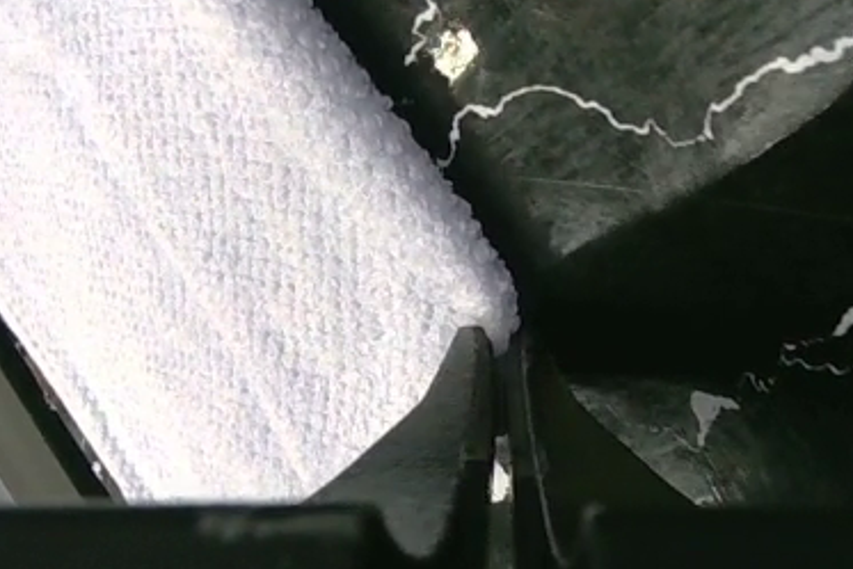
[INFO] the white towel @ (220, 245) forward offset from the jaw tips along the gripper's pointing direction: 4.1 cm
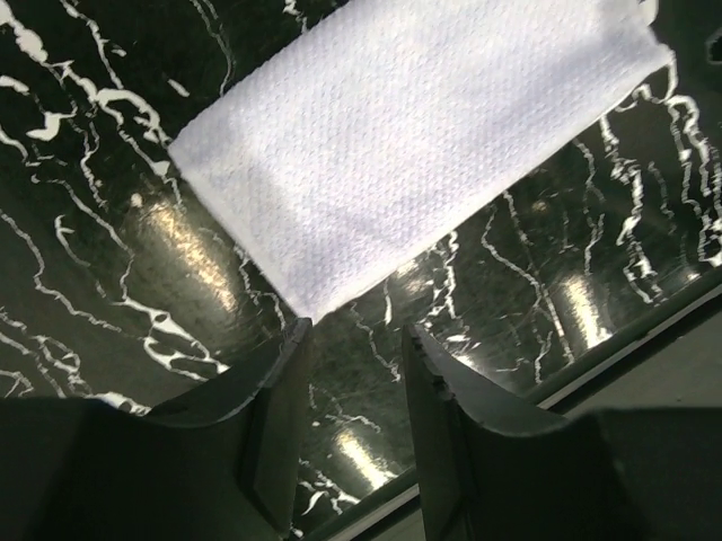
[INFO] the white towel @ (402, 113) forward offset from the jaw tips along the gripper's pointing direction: 12.8 cm
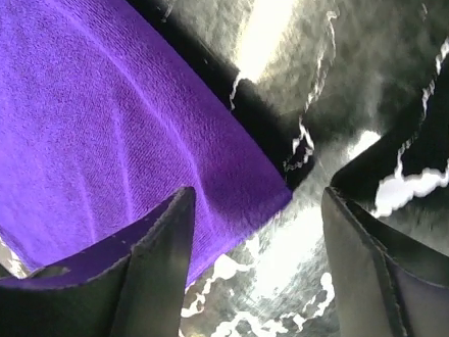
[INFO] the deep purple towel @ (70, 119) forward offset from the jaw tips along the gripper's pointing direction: 5.9 cm
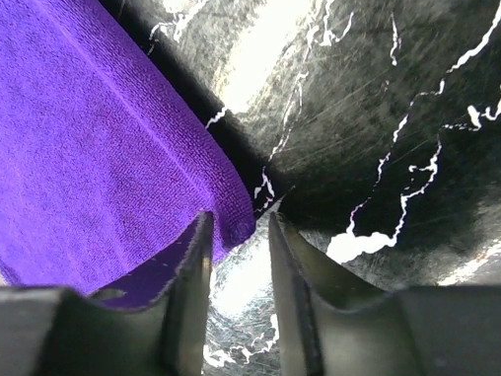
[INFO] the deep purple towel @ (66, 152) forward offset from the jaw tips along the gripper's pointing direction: 5.6 cm
